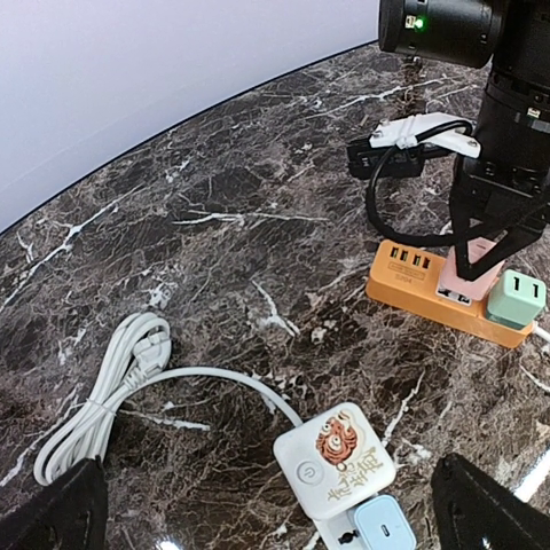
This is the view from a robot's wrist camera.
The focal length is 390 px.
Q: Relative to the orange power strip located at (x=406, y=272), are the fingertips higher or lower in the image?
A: In the image, the fingertips appear lower than the orange power strip located at (x=406, y=272).
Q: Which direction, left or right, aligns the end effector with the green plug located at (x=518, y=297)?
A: Hmm, right.
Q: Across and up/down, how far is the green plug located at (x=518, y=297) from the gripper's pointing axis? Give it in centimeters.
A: To center the green plug located at (x=518, y=297) on the tool axis, the gripper moves 18.9 cm right and 3.2 cm down.
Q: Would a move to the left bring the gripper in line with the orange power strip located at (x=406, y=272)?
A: No
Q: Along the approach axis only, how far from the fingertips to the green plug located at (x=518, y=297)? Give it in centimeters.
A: The green plug located at (x=518, y=297) is 16.7 cm ahead.
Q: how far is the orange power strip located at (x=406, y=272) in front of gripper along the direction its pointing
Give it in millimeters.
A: 242 mm more.
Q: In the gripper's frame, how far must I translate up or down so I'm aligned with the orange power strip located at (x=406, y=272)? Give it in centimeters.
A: The up/down move of the end effector in its own frame that lines it up with the orange power strip located at (x=406, y=272) is 4.4 cm down.
